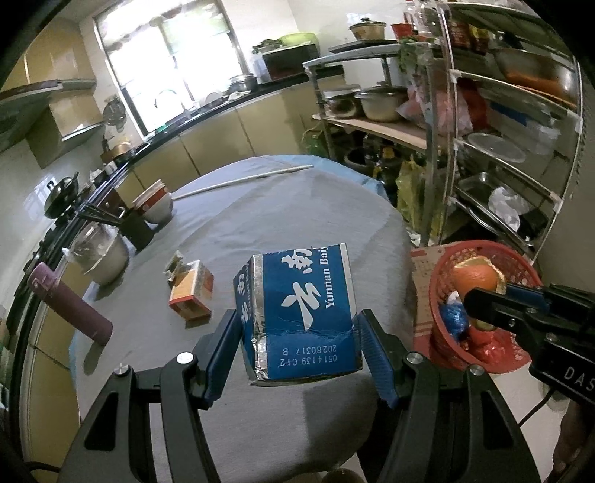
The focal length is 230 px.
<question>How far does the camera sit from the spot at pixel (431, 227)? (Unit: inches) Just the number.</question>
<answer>27.1</answer>
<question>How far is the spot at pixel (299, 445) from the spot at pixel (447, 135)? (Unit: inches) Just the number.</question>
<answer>27.2</answer>
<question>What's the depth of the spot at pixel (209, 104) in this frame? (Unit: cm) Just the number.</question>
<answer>130.3</answer>
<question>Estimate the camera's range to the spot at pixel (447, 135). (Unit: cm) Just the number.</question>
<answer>43.8</answer>
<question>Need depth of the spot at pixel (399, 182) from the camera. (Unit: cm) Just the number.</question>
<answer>71.4</answer>
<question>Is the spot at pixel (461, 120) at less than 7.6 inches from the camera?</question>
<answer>nope</answer>
